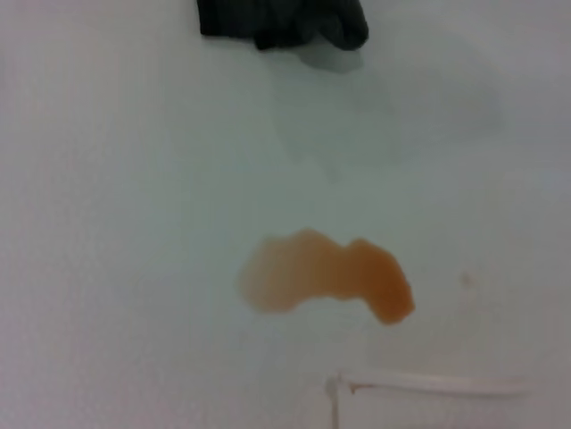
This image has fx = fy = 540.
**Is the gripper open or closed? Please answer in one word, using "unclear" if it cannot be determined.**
Unclear

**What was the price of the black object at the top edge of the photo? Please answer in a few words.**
Cannot be determined from the photo.

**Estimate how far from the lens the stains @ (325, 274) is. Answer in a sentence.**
The stains @ (325, 274) sits 0.223 m from the camera.

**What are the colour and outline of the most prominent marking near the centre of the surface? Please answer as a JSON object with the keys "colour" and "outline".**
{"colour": "orange-brown", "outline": "irregular and wavy"}

